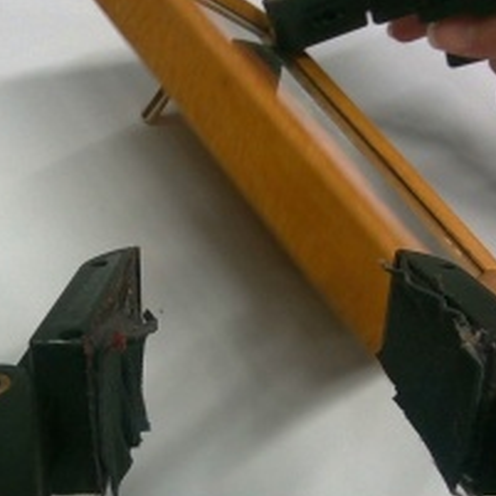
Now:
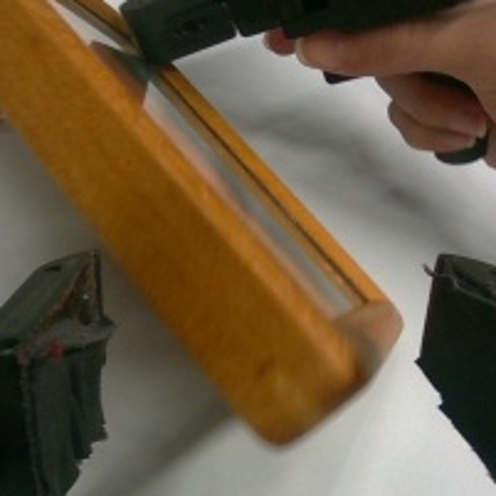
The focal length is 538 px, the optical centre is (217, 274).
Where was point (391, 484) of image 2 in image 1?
out of view
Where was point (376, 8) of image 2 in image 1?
out of view
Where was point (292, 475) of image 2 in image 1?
hidden
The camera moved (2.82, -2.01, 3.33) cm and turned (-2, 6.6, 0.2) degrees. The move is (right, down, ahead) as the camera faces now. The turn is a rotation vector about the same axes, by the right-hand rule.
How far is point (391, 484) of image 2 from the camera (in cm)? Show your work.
In image 1: out of view, so can't triangulate
Depth ≈ 17.5 cm
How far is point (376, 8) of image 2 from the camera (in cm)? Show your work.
In image 1: out of view, so can't triangulate
Depth ≈ 15.6 cm
